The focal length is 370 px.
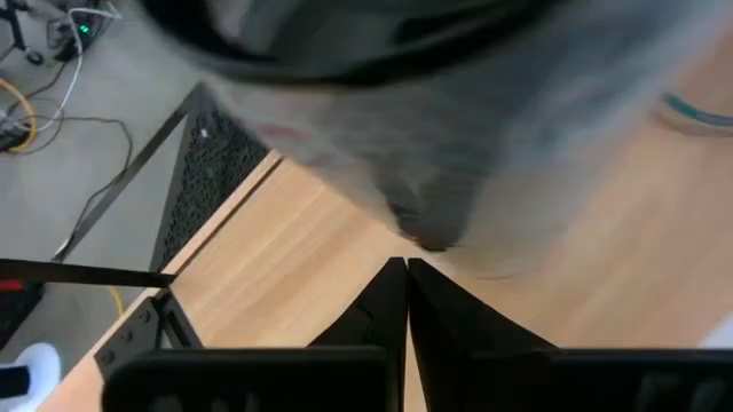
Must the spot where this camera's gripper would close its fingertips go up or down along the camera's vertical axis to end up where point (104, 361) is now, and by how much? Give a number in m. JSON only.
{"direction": "down", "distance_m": 0.088}

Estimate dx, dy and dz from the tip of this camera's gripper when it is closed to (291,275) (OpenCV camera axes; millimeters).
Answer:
(-49, 13, 73)

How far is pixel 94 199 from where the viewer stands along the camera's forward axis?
5.201 ft

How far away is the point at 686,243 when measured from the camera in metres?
0.130

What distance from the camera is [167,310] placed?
248mm

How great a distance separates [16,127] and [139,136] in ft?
2.958

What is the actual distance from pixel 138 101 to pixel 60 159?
53.1cm

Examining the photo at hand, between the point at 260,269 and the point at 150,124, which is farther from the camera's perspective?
the point at 150,124

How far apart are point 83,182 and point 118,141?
0.253 metres

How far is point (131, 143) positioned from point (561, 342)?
186.4 centimetres

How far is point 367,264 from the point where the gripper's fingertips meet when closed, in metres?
0.062

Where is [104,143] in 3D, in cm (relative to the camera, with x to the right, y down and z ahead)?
(-120.7, -30.2, 167.1)

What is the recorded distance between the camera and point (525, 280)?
0.146 m

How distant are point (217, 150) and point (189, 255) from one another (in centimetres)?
44.4

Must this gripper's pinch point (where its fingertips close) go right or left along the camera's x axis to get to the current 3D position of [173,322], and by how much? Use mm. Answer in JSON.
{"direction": "left", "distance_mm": 142}

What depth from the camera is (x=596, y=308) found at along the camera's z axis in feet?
0.442

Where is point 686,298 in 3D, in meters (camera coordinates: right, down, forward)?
(0.109, 0.030, 0.126)

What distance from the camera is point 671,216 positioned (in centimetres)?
13.4

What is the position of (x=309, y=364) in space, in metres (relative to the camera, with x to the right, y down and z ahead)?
(-0.006, 0.015, 0.035)

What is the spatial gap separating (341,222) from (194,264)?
0.092 metres

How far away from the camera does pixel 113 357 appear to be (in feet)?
0.848

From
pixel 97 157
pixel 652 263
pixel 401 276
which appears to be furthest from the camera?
pixel 97 157

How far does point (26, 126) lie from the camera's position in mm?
1888

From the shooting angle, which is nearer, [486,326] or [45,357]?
[486,326]

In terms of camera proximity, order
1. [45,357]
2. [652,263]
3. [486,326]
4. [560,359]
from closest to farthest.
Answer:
[560,359]
[486,326]
[652,263]
[45,357]

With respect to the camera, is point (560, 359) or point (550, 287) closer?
point (560, 359)

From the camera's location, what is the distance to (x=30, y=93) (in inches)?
78.42
